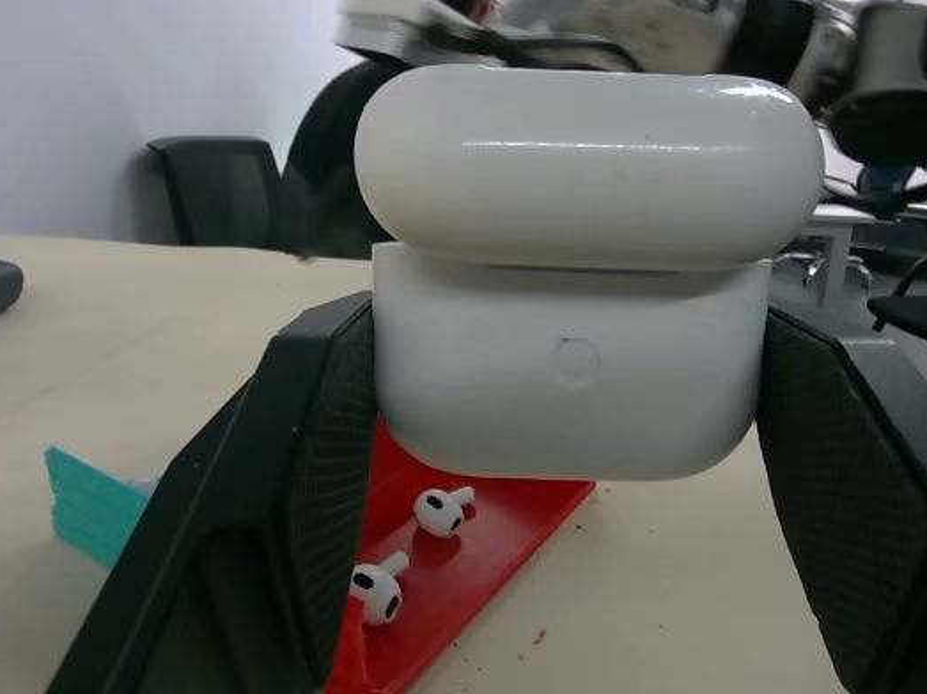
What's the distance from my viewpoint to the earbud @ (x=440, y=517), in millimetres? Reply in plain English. Somewhere near 284 mm.
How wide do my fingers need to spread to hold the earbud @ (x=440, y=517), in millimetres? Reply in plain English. I'd put it at 20 mm.
